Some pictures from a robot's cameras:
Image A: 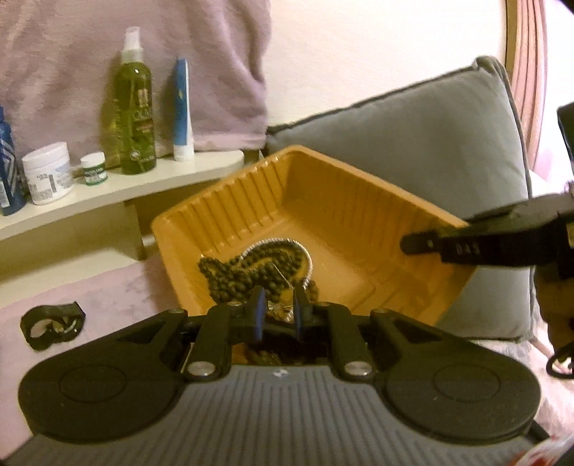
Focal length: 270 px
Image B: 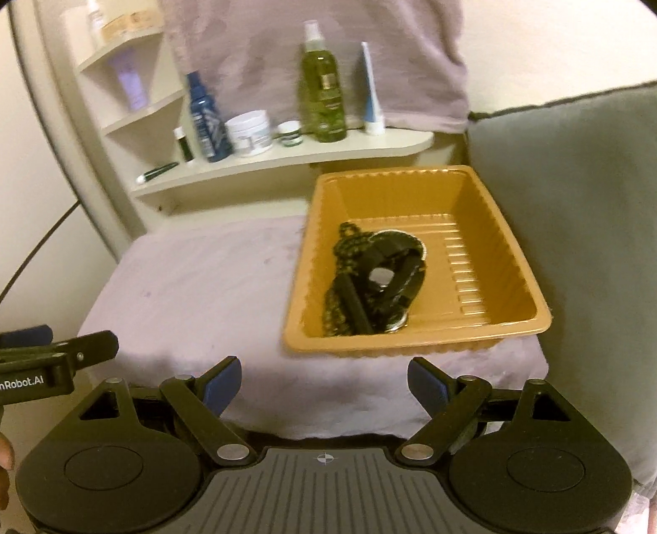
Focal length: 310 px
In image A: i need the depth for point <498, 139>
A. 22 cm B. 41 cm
A. 22 cm
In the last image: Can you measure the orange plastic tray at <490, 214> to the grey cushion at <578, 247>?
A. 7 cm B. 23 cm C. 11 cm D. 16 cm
C. 11 cm
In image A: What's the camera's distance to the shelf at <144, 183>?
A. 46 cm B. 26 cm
B. 26 cm
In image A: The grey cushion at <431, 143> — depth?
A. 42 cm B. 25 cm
B. 25 cm
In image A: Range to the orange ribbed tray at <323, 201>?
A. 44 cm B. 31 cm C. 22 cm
B. 31 cm
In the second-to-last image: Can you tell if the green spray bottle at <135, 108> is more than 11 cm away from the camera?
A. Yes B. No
A. Yes
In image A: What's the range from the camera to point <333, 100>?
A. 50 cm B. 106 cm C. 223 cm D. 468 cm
A. 50 cm
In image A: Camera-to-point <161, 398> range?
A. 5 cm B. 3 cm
A. 5 cm
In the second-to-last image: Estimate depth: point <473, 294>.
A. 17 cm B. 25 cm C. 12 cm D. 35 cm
B. 25 cm
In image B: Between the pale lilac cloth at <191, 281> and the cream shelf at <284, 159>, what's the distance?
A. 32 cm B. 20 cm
B. 20 cm
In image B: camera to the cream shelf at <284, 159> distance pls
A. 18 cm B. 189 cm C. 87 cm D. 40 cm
D. 40 cm
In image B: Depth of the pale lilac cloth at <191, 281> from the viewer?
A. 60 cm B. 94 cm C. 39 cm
C. 39 cm
